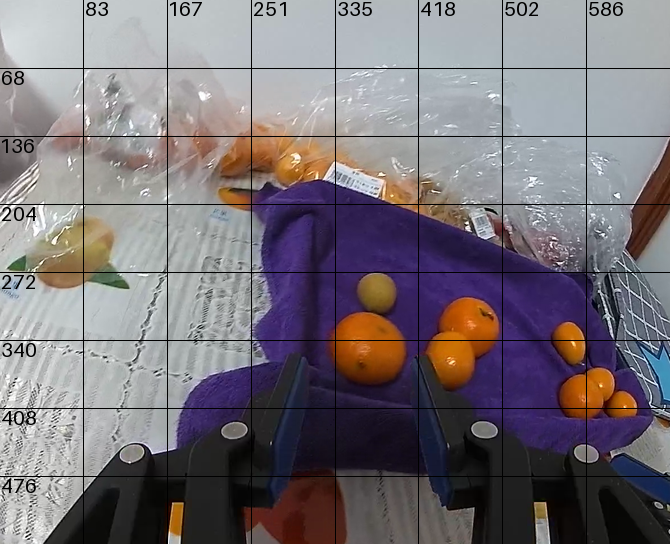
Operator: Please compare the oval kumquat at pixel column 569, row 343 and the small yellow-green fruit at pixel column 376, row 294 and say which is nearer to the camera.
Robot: small yellow-green fruit
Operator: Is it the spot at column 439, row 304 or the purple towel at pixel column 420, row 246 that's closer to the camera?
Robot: spot at column 439, row 304
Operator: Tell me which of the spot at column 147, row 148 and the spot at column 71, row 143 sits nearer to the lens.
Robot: spot at column 71, row 143
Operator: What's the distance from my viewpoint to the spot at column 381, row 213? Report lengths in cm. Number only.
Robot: 30.2
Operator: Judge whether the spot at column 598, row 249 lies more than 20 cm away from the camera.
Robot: Yes
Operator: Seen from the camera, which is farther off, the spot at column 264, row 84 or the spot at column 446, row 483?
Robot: spot at column 264, row 84
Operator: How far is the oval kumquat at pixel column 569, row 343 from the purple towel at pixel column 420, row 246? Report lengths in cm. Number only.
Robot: 17.1
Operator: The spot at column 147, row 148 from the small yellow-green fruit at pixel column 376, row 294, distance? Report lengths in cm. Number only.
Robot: 20.7
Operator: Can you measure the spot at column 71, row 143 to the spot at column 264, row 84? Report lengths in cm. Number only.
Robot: 24.8
